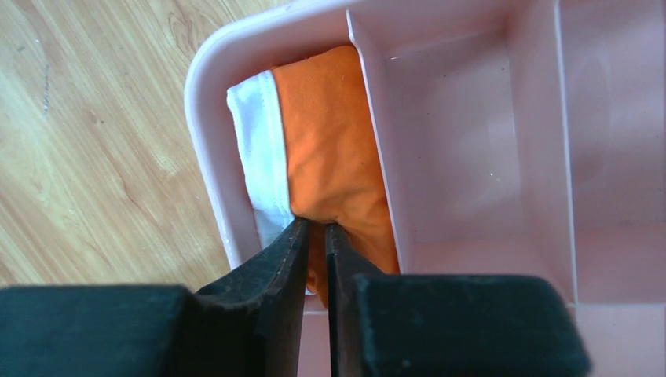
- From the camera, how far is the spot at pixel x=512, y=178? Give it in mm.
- 176 millimetres.
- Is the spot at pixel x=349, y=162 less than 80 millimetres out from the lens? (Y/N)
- N
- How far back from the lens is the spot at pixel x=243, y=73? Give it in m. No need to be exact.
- About 0.13 metres.
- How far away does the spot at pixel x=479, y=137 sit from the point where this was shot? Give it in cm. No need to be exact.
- I'd say 17 centimetres.
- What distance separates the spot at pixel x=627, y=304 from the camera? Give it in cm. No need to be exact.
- I'd say 12 centimetres.
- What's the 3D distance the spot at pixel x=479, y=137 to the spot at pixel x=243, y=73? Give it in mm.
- 121 millimetres or so.
